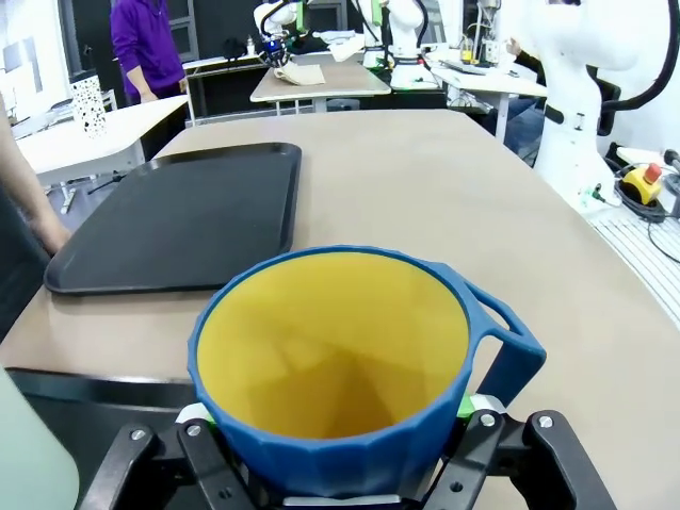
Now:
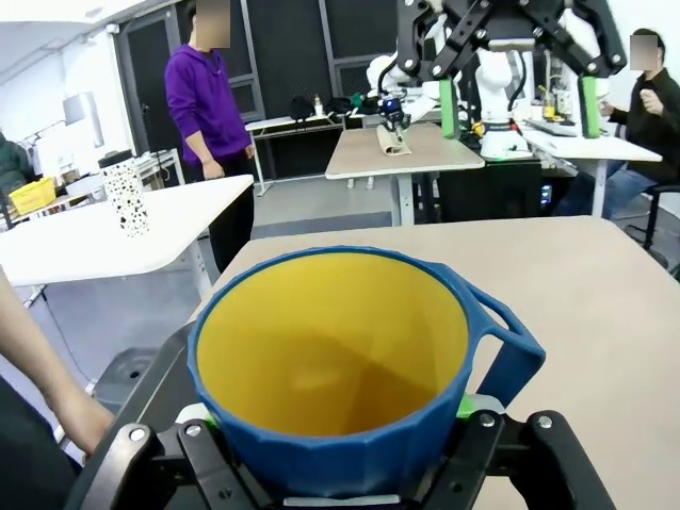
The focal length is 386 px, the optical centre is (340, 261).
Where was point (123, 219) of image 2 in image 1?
[86, 124]
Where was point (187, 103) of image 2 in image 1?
[129, 41]
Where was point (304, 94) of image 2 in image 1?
[237, 35]
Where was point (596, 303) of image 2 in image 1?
[422, 145]
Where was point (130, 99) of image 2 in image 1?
[69, 43]
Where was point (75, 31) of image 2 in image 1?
out of view
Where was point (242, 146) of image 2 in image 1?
[177, 79]
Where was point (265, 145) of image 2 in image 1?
[198, 83]
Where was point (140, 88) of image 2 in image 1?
[79, 32]
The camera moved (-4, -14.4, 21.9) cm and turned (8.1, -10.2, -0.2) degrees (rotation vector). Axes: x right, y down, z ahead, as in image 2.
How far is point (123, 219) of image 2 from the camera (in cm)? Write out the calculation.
Same point in image 1: (86, 124)
Lens distortion: too large to triangulate
Depth ≈ 71.8 cm
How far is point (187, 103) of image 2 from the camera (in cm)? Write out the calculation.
Same point in image 1: (129, 41)
Lens distortion: too large to triangulate
Depth ≈ 165.5 cm
